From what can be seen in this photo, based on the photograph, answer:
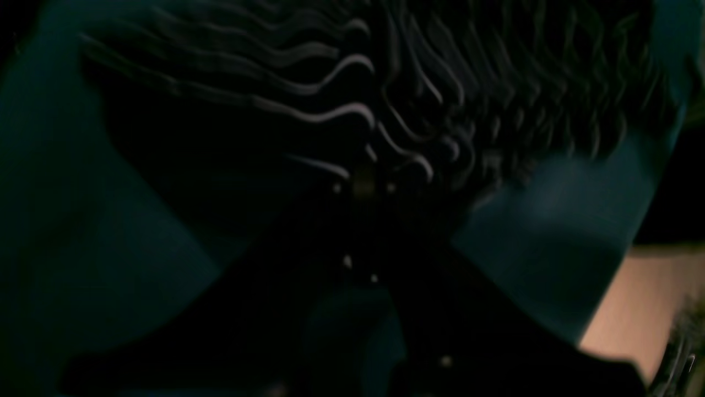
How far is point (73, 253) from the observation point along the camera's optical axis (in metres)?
0.18

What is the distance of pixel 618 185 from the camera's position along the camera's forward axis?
354 millimetres

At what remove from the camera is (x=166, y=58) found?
19.8cm

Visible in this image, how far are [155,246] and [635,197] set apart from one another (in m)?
0.51

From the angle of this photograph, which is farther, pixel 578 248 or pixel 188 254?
pixel 578 248

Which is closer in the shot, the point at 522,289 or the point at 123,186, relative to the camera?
the point at 123,186

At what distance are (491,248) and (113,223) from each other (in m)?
0.30

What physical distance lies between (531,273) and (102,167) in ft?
1.21

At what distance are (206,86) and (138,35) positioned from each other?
0.05 metres

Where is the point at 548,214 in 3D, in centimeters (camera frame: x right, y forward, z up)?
(19.9, 31.3, -1.3)

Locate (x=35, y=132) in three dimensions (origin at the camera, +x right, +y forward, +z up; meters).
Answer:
(-0.206, 0.187, 0.044)

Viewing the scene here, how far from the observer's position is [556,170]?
1.050 feet

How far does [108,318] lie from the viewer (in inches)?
7.34

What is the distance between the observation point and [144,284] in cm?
19.5

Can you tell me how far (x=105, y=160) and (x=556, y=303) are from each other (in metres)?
0.41

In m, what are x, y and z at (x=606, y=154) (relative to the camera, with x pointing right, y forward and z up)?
(0.294, 0.352, 0.056)

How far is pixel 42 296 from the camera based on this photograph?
177 mm

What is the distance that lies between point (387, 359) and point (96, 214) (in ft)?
0.75

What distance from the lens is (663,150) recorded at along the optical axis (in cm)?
39.2

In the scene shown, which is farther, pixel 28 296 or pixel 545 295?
pixel 545 295

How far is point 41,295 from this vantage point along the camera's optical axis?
17.7cm
